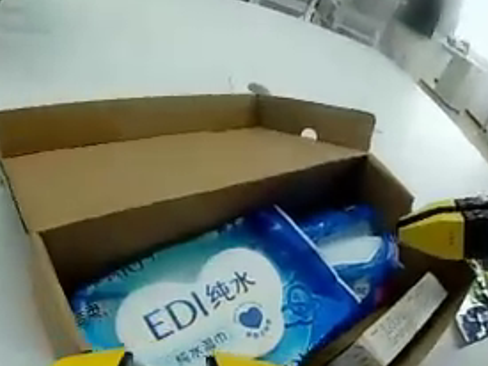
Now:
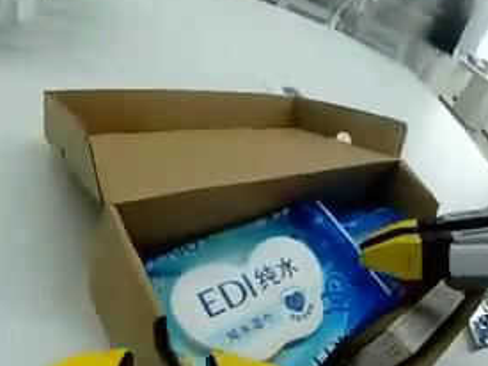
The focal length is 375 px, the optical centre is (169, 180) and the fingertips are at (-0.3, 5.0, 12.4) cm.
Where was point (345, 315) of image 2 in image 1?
[309, 328]
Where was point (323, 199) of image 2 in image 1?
[282, 204]
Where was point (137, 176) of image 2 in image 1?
[71, 198]
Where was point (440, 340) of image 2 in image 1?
[422, 341]
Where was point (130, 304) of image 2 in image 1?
[61, 334]
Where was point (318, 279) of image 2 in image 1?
[278, 291]
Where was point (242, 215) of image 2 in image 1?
[192, 229]
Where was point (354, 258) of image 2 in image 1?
[318, 266]
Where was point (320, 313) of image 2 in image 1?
[280, 328]
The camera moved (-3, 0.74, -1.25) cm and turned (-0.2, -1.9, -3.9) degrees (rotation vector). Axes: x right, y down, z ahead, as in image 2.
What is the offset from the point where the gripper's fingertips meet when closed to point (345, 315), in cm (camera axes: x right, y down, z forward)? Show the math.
Same point in image 1: (309, 328)
Lens distortion: too large to triangulate
Depth by eye ≈ 22.1 cm
Right of the camera ≈ 11.8 cm
Down from the camera ≈ 9.1 cm
Offset = (right, down, depth) - fingertips = (11.8, 9.1, 22.1) - (-0.3, 5.0, 12.4) = (12.1, 4.1, 9.7) cm
Would closing now pinch that exact spot? no
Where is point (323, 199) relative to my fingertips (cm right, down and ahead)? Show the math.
Same point in image 1: (282, 204)
Lens distortion: too large to triangulate
Depth by eye ≈ 28.6 cm
Right of the camera ≈ 12.5 cm
Down from the camera ≈ 1.6 cm
Offset = (right, down, depth) - fingertips = (12.5, 1.6, 28.6) - (-0.3, 5.0, 12.4) = (12.8, -3.4, 16.2) cm
Would closing now pinch that exact spot? no
